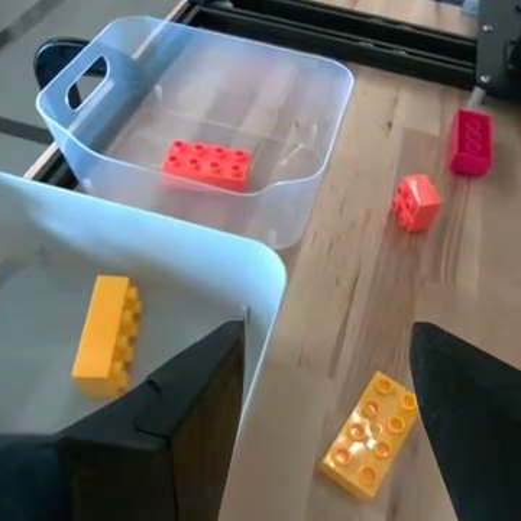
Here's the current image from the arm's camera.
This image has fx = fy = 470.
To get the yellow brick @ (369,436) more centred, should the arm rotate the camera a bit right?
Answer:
yes
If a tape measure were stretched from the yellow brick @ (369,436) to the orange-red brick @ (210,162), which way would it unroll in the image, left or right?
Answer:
left
